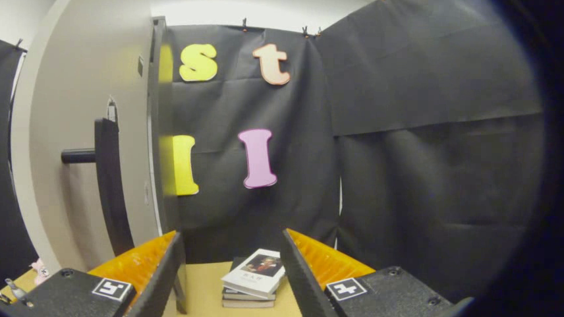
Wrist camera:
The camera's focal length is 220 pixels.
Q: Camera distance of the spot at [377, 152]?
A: Maybe 84.1 centimeters.
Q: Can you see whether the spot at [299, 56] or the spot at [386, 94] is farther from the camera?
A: That's the spot at [299, 56].
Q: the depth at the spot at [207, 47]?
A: About 89.3 centimeters from the camera.
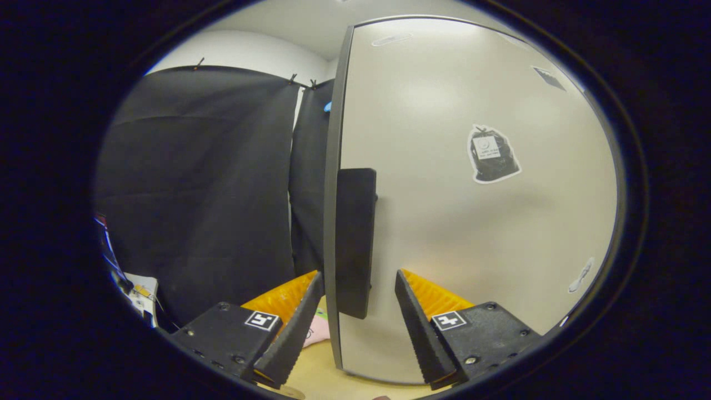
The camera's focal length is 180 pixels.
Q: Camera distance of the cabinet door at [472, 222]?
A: Maybe 11.6 centimeters.
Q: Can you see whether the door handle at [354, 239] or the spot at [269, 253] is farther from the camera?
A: That's the spot at [269, 253].
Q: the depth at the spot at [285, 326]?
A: About 6.4 centimeters from the camera.
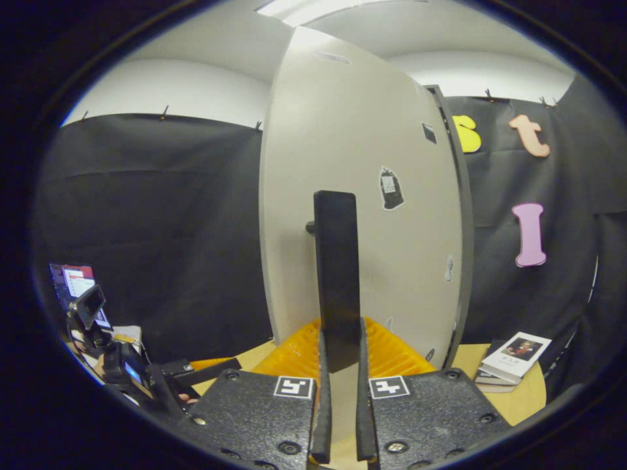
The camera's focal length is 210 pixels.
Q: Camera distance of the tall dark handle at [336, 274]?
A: Maybe 11.5 centimeters.
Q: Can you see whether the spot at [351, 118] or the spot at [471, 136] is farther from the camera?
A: That's the spot at [471, 136].
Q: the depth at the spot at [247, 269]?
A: About 65.2 centimeters from the camera.
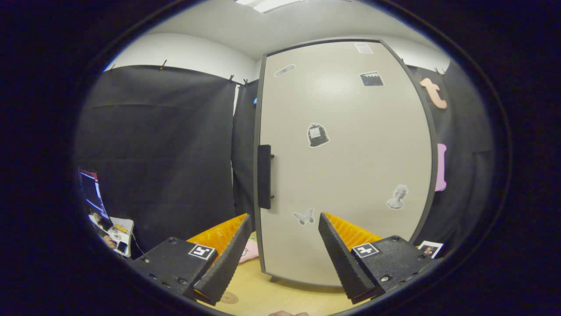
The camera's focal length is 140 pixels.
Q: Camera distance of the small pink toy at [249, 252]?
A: Maybe 55.1 centimeters.
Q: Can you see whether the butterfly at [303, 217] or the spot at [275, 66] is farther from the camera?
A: That's the spot at [275, 66].
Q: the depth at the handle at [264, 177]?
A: About 27.6 centimeters from the camera.
